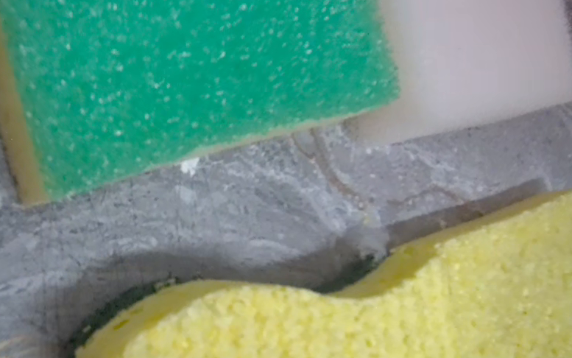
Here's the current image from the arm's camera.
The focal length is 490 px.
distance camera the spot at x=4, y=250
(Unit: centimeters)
9.0 centimeters
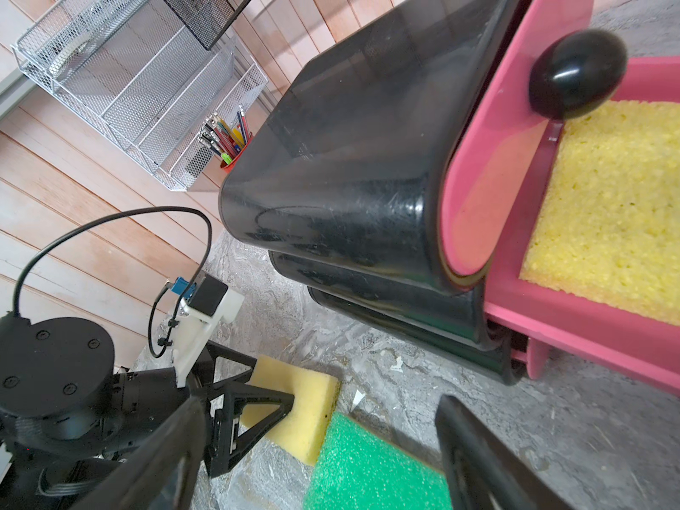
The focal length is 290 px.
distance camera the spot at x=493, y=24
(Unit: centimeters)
11.8 centimeters
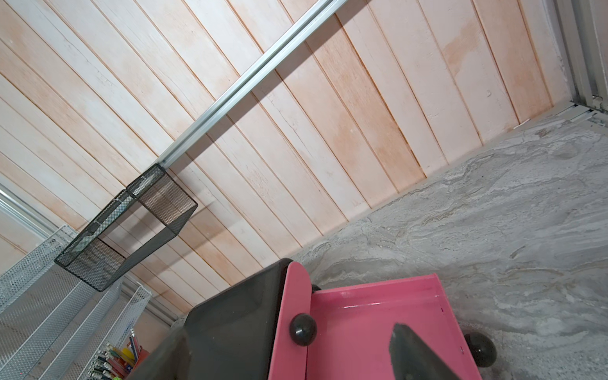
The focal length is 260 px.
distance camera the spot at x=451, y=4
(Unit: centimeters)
45.1 centimeters
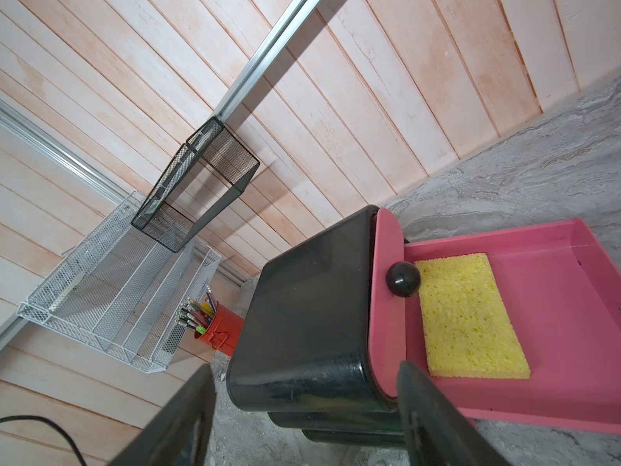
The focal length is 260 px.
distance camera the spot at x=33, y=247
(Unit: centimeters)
61.5 centimeters
